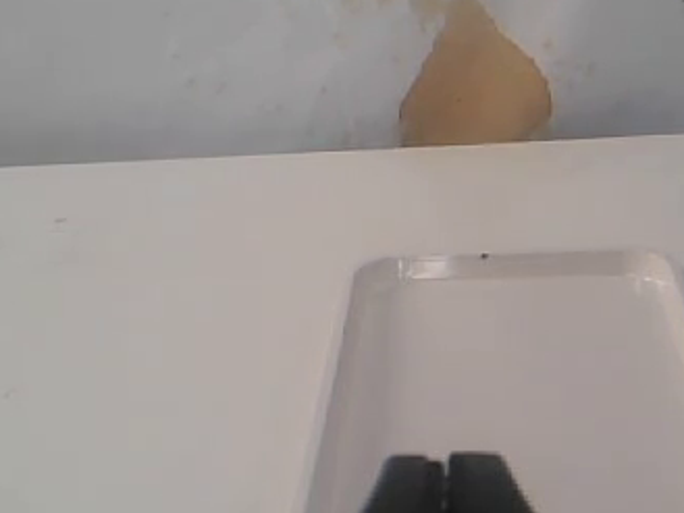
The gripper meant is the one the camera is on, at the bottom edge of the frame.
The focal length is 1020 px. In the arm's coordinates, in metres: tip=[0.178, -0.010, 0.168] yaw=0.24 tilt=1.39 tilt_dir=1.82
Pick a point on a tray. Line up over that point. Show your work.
Tray: pixel (543, 379)
Where the gripper would land: below the picture
Offset right in the picture: about 0.044 m
Offset up in the picture: about 0.282 m
Picture right, in the arm's axes = (cos(yaw), sin(yaw)) = (cos(0.24), sin(0.24)) = (0.971, 0.238)
Picture up, in the arm's axes = (-sin(yaw), cos(yaw)) = (-0.238, 0.971)
Move = offset right * picture right + offset up * picture up = 0.044 * (0.971, 0.238) + 0.282 * (-0.238, 0.971) = (-0.024, 0.284) m
New position = tip + move = (0.178, -0.010) + (-0.024, 0.284) = (0.154, 0.274) m
Length of the move = sqrt((-0.024)^2 + 0.284^2) = 0.285 m
Already lined up (within 0.02 m)? 0.285 >= 0.02, so no
